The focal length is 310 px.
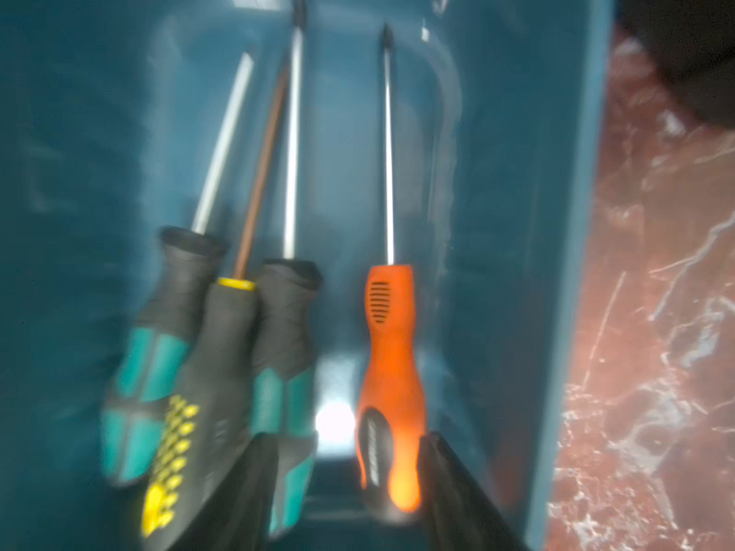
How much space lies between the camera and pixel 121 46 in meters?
0.109

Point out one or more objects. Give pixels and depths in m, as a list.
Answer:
- orange screwdriver (391,343): 0.130 m

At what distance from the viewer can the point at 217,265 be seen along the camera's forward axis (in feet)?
0.397

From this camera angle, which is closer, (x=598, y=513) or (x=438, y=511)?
(x=438, y=511)

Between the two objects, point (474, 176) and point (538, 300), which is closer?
point (538, 300)

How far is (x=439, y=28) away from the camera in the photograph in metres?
0.133

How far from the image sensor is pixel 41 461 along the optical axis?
0.309ft

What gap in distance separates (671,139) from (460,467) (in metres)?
0.189

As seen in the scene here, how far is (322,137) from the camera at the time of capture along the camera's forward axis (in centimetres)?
13.9

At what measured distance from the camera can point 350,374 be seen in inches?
5.90

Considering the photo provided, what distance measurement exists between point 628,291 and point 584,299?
0.079 feet

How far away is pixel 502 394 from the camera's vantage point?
0.111 meters

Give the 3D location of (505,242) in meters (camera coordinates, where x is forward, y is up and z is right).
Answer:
(0.114, 0.011, 0.049)

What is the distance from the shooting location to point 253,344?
0.394 feet

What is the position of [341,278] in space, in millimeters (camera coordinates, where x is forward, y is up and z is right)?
(145, -1, -13)

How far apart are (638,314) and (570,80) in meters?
0.135

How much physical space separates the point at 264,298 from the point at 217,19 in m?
0.112

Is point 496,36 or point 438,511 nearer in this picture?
point 438,511
